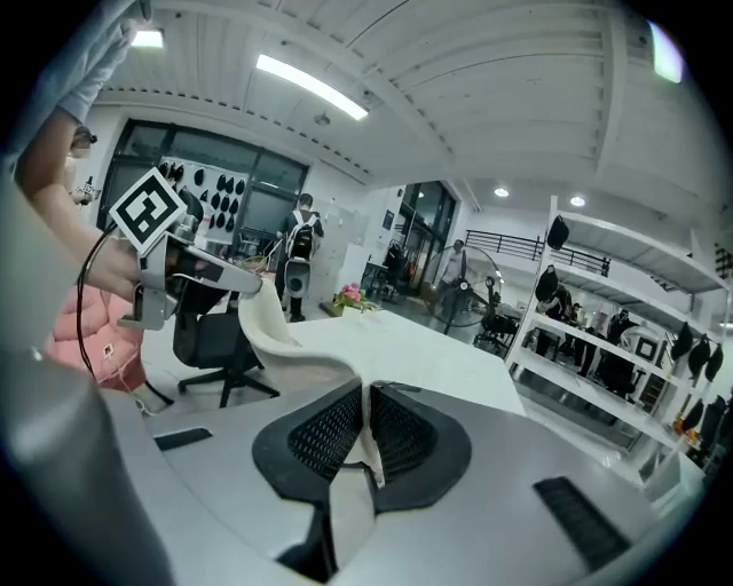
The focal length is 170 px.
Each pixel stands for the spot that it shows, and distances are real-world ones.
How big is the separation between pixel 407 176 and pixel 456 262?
2.12m

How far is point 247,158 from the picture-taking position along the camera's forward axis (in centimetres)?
214.7

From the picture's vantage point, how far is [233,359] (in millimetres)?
664

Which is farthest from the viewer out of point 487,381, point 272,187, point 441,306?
point 272,187

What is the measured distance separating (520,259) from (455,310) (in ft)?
20.85

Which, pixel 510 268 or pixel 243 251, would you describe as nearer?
pixel 243 251

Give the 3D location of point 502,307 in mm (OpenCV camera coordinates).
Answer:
(2200, 181, 2415)

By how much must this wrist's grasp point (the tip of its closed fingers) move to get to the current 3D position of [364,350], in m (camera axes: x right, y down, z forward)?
(-0.002, 0.108, 0.388)

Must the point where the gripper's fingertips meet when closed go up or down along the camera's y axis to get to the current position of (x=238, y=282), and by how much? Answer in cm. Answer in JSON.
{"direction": "up", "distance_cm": 7.0}

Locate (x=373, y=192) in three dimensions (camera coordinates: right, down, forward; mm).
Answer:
(139, -2352, 3582)

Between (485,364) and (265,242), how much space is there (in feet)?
11.38

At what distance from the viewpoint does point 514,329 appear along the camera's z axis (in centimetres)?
213.1

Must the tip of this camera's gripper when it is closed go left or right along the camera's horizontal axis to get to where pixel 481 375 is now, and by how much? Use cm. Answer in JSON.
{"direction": "right", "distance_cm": 40.1}

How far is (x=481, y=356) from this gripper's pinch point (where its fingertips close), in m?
0.82

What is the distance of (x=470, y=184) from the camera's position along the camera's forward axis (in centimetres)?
525.5

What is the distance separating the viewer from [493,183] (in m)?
4.59

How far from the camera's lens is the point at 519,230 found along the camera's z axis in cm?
519.0

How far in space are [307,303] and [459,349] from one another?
2.74m

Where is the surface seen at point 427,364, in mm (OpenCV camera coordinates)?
(190, 216, 510)

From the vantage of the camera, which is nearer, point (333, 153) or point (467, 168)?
point (467, 168)

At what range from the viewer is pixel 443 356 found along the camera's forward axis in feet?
1.98

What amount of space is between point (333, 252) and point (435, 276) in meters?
1.97

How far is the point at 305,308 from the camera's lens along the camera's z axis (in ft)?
9.35

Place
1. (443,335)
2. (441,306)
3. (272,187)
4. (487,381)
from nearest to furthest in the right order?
(487,381), (443,335), (441,306), (272,187)

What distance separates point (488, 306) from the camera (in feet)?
4.70

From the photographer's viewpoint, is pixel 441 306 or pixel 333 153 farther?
pixel 333 153

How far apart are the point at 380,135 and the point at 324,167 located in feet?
4.20
